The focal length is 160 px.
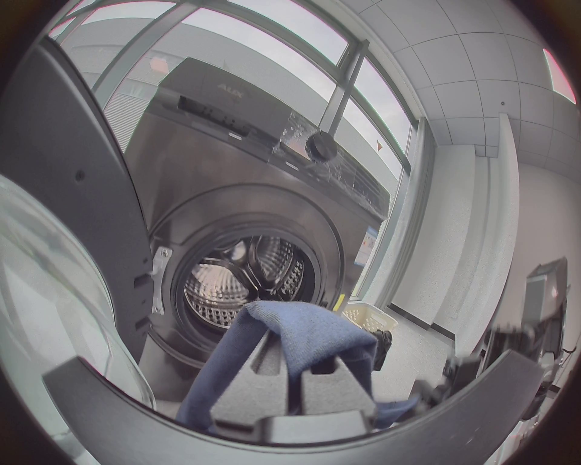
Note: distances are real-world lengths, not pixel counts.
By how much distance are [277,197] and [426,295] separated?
2472 millimetres

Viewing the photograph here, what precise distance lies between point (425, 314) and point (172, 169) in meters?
2.69

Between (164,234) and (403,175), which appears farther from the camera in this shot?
(403,175)

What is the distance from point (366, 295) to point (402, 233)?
0.88 metres

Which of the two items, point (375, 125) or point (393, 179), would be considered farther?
point (393, 179)

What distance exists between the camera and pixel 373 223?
0.40 meters

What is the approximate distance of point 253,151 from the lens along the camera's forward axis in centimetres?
22.6

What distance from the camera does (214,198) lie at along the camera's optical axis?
225mm

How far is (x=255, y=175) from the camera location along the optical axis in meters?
0.24

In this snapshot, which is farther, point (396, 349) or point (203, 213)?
point (396, 349)

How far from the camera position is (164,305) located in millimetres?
216

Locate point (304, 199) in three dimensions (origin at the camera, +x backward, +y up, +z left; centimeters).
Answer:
(-29.2, 6.0, -2.6)

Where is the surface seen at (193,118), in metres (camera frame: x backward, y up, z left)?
(-0.175, 0.164, 0.142)

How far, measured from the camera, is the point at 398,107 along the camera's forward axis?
148.9 centimetres

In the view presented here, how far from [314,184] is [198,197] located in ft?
0.66

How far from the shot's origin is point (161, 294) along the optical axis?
21.3cm

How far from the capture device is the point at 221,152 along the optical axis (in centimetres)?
20.7

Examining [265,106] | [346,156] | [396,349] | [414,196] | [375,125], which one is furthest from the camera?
[414,196]

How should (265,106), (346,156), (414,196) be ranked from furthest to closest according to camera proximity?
1. (414,196)
2. (346,156)
3. (265,106)

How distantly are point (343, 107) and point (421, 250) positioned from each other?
2.08 metres

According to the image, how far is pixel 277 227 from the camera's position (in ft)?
0.93

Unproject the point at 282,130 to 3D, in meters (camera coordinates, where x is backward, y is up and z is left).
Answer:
(-0.233, 0.168, 0.014)

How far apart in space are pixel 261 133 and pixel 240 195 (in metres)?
0.10
